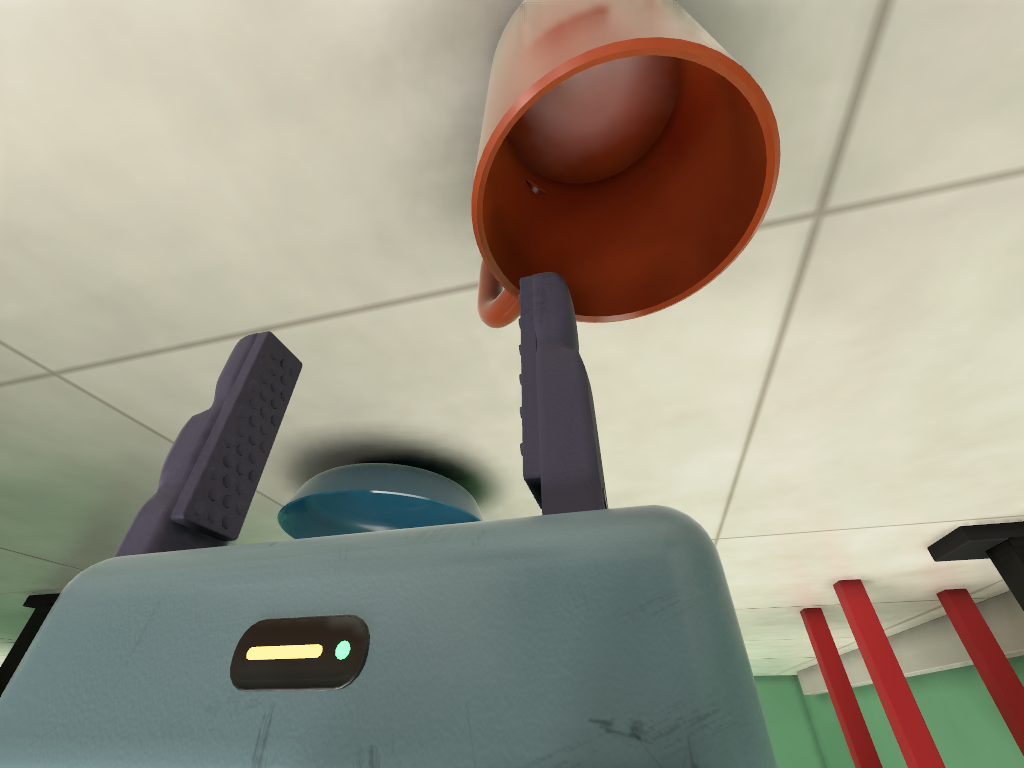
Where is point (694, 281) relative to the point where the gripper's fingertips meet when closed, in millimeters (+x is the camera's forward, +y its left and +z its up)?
(23, -55, 10)

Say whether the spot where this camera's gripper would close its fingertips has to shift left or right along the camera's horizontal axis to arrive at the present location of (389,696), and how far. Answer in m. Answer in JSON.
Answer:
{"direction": "left", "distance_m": 0.017}

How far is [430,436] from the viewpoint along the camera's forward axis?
0.388 m

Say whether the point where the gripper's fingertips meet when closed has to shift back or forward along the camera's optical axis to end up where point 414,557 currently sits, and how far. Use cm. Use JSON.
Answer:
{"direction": "back", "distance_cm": 5.8}

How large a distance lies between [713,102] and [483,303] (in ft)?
0.331

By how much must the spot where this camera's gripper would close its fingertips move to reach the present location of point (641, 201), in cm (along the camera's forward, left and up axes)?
(6.0, -4.9, 5.1)

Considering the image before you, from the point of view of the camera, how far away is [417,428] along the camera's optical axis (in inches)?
14.85

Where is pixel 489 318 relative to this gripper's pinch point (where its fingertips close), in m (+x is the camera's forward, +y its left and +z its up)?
(0.052, 0.012, 0.003)

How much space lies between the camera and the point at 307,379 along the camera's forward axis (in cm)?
32.4

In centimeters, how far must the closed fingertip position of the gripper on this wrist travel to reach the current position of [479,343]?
17.8

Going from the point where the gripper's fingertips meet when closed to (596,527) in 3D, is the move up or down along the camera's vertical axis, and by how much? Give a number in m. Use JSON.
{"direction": "down", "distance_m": 0.040}

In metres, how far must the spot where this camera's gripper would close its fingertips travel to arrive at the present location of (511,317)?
0.048

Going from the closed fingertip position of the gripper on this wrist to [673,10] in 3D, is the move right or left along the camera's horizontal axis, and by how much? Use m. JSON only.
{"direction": "right", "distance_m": 0.037}

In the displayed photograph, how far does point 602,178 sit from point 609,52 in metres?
0.112

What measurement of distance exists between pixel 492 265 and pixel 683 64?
10.9 cm

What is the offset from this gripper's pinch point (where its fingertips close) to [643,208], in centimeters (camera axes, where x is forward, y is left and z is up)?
(5.7, -4.9, 4.7)

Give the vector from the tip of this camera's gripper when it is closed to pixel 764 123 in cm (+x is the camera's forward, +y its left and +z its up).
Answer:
(-1.6, -5.5, 3.8)

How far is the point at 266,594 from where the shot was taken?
0.201 ft

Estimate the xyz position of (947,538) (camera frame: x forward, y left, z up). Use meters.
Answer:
(0.581, -0.574, -0.203)

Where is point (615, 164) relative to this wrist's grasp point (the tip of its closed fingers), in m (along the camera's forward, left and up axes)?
(0.076, -0.042, 0.074)
